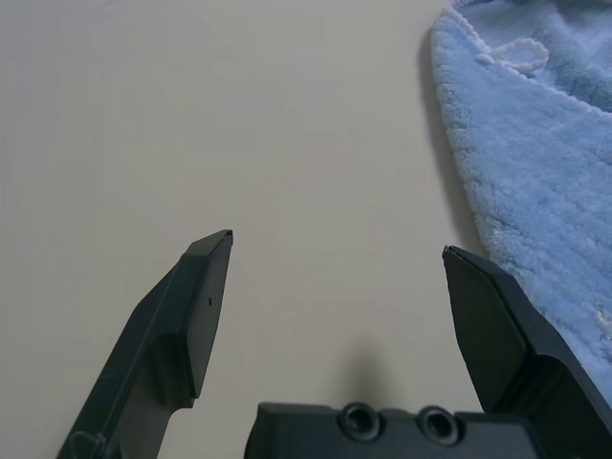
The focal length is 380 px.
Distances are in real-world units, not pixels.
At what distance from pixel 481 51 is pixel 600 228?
5.54 inches

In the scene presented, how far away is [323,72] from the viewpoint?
0.259 metres

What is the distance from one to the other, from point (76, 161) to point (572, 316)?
0.906 ft

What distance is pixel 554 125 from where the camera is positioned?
0.215 m

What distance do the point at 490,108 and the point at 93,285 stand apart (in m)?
0.241

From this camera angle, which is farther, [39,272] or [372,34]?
[372,34]

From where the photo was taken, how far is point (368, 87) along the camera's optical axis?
0.251 metres

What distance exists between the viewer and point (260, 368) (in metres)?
0.170

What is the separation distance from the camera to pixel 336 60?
0.264 metres

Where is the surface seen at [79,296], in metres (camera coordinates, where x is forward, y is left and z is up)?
(0.188, 0.114, -0.033)

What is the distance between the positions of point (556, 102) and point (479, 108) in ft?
0.157

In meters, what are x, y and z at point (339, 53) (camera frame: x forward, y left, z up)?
(0.268, -0.024, 0.127)

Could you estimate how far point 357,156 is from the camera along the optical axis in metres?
0.225

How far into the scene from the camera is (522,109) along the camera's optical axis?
0.223 m

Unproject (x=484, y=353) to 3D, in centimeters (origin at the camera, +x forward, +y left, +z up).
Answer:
(9.6, -4.6, -3.1)

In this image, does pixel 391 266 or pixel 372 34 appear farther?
pixel 372 34

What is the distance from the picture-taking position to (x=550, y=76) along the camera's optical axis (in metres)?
0.242

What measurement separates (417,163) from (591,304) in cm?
10.9

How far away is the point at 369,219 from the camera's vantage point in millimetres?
205

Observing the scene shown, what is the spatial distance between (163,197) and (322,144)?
98 millimetres
